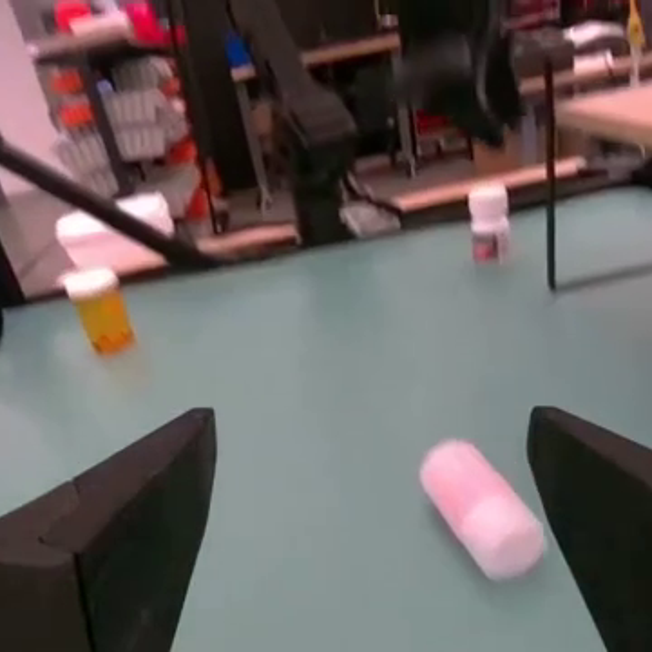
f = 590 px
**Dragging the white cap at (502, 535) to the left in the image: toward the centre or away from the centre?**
toward the centre

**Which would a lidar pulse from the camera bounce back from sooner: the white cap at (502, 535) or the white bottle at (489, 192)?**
the white cap

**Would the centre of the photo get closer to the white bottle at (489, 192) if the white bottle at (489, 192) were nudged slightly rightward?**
no

